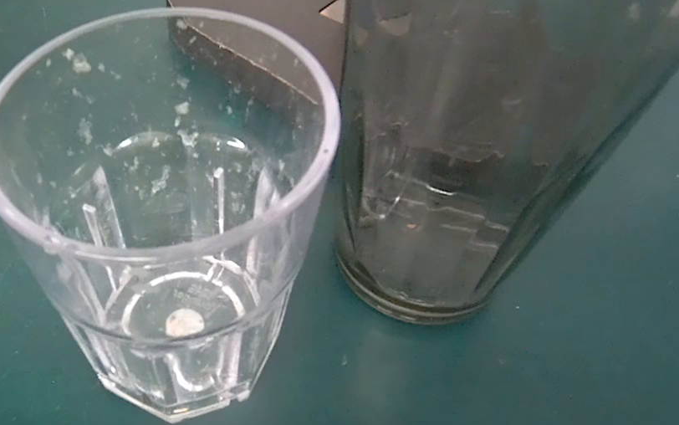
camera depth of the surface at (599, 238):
26.1 cm
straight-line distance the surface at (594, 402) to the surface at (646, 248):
7.5 cm
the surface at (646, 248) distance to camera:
26.1 cm
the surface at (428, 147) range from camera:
17.0 cm
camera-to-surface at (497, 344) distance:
21.8 cm
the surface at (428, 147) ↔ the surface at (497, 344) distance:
8.2 cm
